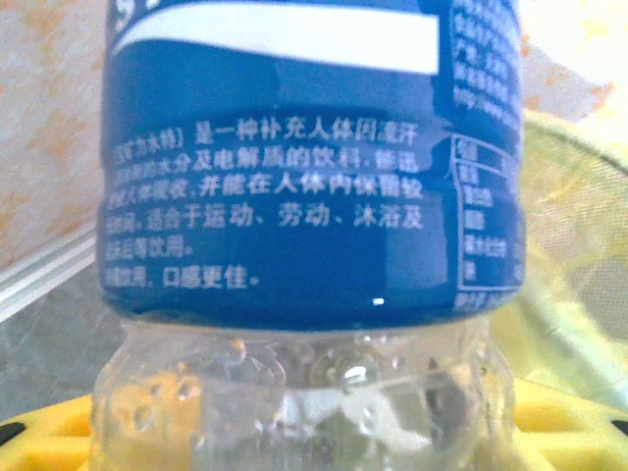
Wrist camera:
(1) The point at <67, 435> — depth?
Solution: 0.067 metres
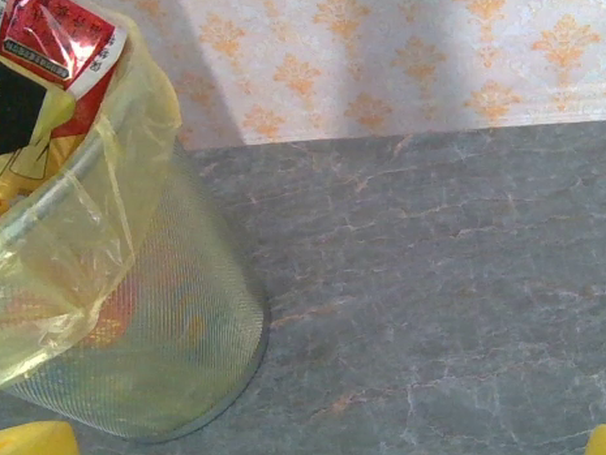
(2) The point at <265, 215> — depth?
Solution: 0.614 metres
